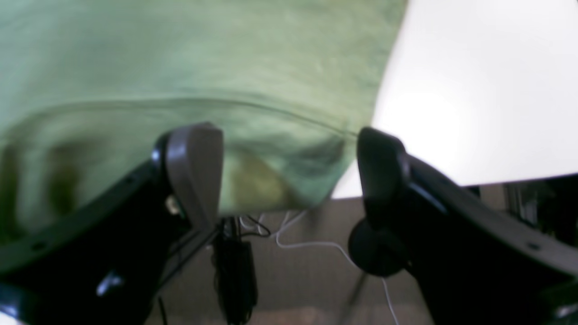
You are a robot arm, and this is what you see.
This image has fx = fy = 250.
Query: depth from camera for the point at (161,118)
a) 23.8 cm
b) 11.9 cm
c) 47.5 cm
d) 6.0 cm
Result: b) 11.9 cm
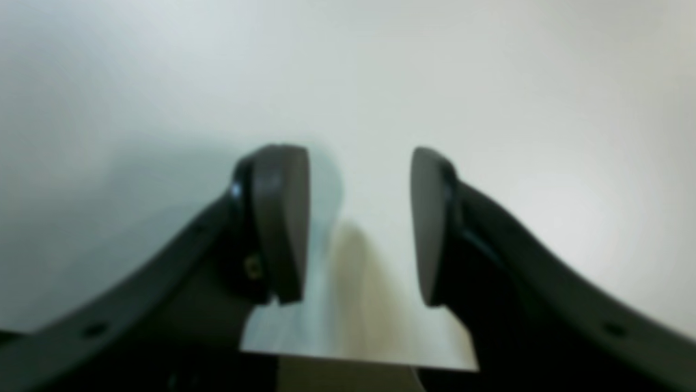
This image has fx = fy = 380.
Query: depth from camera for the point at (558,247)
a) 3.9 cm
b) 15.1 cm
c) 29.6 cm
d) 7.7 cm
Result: b) 15.1 cm
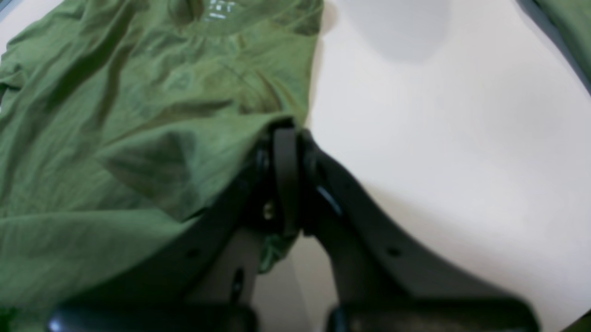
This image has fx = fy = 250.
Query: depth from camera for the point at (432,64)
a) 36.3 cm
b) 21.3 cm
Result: b) 21.3 cm
